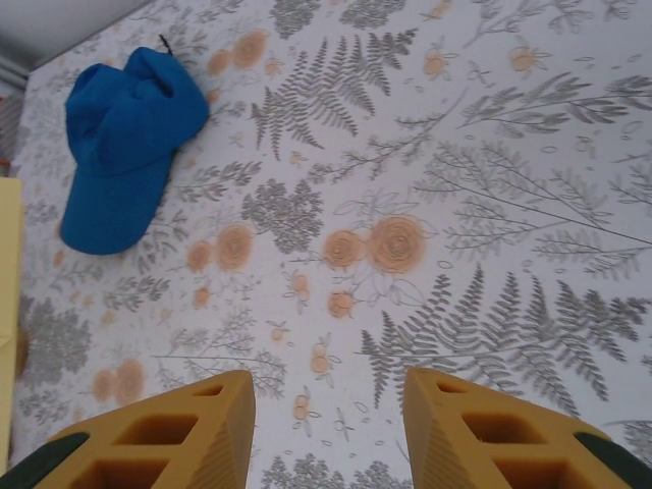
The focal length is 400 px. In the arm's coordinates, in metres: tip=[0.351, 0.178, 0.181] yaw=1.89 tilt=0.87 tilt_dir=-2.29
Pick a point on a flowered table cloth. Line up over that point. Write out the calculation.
Flowered table cloth: pixel (413, 182)
Spot straight below the gripper: (478, 366)
Error right in the picture ≈ -0.030 m
Error up in the picture ≈ 0.119 m
Picture right, in the arm's axes = (cos(yaw), sin(yaw)) = (cos(1.89), sin(1.89)) = (-0.314, 0.949)
Picture up, in the arm's axes = (-sin(yaw), cos(yaw)) = (-0.949, -0.314)
Move = error right × picture right + error up × picture up = -0.030 × (-0.314, 0.949) + 0.119 × (-0.949, -0.314) = (-0.104, -0.066) m
New position = tip + move = (0.351, 0.178) + (-0.104, -0.066) = (0.247, 0.112) m
Distance to move = √((-0.104)² + (-0.066)²) = 0.123 m
Lined up to begin with (within 0.02 m)? 0.123 ≥ 0.02, so no
